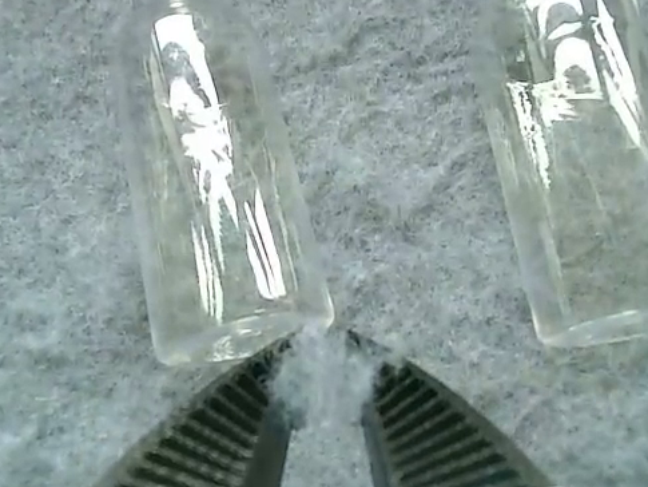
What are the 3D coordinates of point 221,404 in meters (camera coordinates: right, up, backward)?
(-0.019, -0.029, -0.109)

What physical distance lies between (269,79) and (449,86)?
0.056 m

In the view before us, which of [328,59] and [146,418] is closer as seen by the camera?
[146,418]

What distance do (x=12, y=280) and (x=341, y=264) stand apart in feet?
0.311

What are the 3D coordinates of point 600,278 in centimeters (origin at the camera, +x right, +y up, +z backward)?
(7.3, -0.9, -15.9)

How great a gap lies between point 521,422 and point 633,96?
0.325 feet

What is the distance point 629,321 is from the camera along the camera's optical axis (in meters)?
0.154

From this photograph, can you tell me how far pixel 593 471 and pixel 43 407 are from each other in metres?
0.141

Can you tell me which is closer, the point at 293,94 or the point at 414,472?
the point at 414,472

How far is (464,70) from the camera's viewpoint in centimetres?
18.4

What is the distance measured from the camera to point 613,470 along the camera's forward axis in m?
0.143

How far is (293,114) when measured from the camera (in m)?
0.185

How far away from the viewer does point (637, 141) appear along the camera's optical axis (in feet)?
0.560

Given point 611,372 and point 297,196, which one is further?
point 297,196

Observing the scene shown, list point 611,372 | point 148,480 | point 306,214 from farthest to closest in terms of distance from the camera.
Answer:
1. point 306,214
2. point 611,372
3. point 148,480

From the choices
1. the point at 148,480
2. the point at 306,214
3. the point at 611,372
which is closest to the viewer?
the point at 148,480

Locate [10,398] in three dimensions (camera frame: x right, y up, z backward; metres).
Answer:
(-0.084, -0.042, -0.164)

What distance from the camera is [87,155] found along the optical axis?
188 mm

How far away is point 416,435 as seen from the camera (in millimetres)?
100

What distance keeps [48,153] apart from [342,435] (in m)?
0.124

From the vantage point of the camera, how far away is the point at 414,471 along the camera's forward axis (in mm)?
91

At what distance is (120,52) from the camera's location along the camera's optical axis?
0.200 meters

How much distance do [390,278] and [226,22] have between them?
10.2 cm
